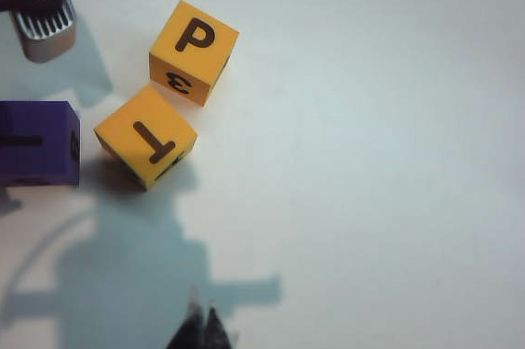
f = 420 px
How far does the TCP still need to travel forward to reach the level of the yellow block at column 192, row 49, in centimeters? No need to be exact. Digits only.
24
